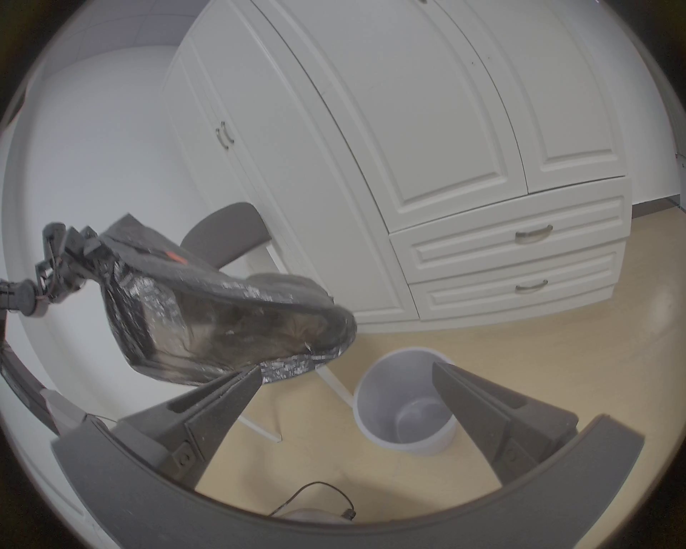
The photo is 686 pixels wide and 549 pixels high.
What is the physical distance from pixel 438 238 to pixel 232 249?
2.341 ft

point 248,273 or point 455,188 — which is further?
point 248,273

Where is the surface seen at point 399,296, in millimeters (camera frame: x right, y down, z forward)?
(209, 79, 656)

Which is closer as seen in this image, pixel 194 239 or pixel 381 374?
pixel 381 374

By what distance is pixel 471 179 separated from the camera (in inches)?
14.38

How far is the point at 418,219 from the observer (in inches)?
18.85

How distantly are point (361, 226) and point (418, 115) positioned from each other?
1.125ft

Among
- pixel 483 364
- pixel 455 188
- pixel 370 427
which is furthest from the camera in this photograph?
pixel 483 364

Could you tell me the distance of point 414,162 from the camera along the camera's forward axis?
0.40 meters

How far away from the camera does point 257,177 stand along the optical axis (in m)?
0.60

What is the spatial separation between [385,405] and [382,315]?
0.37 m

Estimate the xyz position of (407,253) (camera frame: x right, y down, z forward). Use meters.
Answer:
(0.195, -0.066, 0.541)

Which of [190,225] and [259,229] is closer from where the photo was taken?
[259,229]

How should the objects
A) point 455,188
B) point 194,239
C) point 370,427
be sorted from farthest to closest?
point 194,239
point 455,188
point 370,427

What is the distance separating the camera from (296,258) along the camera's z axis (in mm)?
753

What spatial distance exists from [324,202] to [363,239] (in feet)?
0.56

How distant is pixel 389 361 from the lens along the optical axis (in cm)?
42.3

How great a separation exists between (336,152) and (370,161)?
0.329 ft

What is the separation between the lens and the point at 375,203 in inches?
19.84

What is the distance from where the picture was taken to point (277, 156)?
0.52m

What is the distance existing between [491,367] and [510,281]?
0.27 metres

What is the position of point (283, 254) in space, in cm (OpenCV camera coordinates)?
(-25.7, -9.0, 77.2)

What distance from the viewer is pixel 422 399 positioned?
1.507 feet
